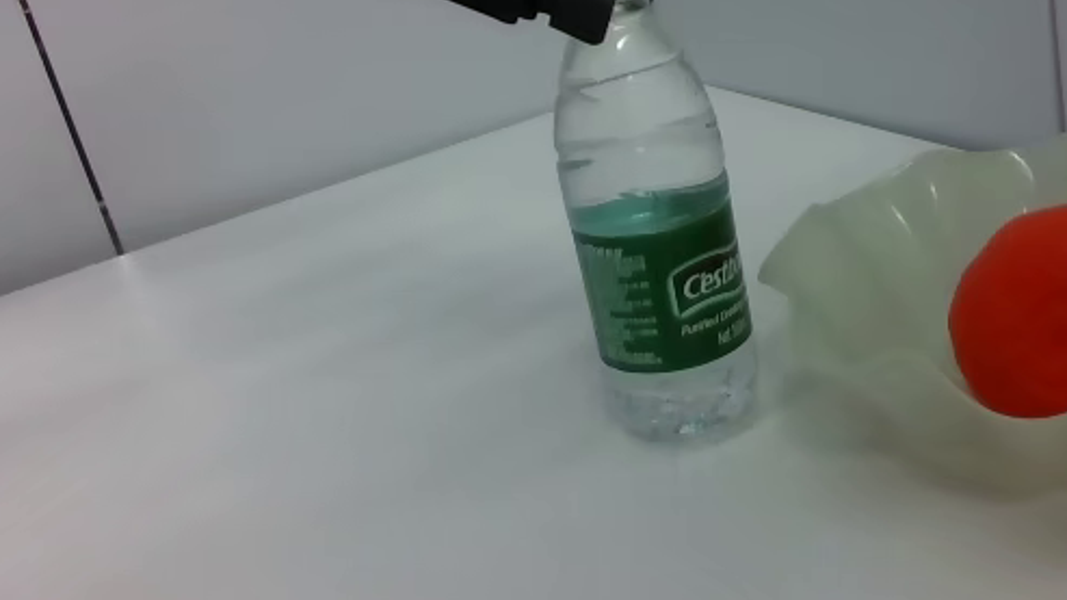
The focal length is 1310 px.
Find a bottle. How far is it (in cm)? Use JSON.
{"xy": [641, 159], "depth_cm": 44.5}
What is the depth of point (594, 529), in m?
0.451
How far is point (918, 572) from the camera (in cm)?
39.4
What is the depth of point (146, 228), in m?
0.878
